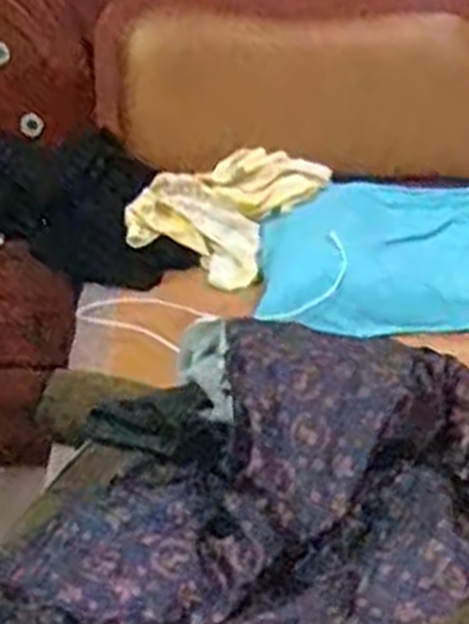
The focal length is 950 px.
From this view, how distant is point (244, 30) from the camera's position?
5.829ft

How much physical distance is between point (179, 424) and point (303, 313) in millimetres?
444

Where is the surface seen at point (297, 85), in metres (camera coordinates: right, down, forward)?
(0.120, -0.420, 1.826)

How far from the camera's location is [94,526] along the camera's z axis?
974 mm

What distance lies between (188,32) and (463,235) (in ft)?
2.04

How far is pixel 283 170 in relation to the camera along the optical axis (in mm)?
1691

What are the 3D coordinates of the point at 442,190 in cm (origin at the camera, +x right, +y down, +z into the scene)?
(35.9, -20.8, 165.1)

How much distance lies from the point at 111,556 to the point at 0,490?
3.614 ft

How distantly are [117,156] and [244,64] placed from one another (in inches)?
11.29

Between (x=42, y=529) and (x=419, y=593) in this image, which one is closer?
(x=419, y=593)

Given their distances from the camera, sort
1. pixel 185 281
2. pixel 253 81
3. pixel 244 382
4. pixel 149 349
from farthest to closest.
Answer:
pixel 253 81
pixel 185 281
pixel 149 349
pixel 244 382

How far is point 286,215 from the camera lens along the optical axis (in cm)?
160.8

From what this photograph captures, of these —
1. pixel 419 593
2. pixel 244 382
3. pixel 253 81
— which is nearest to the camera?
pixel 419 593

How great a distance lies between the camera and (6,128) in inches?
70.91

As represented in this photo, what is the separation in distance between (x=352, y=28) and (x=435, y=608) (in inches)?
49.95

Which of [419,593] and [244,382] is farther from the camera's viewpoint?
[244,382]

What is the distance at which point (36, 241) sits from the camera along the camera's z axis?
5.696ft

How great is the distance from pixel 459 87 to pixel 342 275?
1.836 ft

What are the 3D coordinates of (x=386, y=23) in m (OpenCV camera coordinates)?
(0.283, -0.532, 1.816)

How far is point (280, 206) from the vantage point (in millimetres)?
1625

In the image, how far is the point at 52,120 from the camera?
1.81m

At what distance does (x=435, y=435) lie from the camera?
3.305 ft
